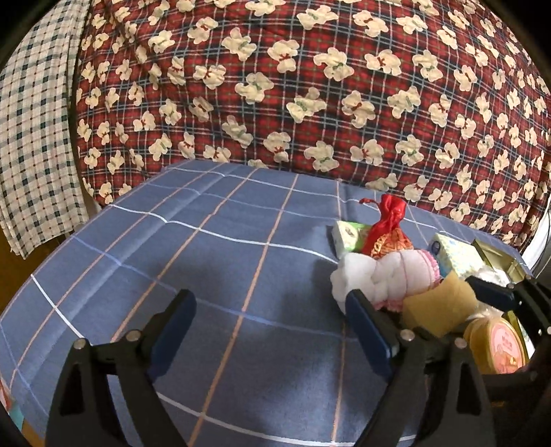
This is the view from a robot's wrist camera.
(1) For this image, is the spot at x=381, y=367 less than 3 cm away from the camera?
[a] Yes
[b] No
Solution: [b]
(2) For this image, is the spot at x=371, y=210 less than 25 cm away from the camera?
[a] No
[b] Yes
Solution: [a]
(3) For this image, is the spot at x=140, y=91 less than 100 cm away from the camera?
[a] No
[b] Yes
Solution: [b]
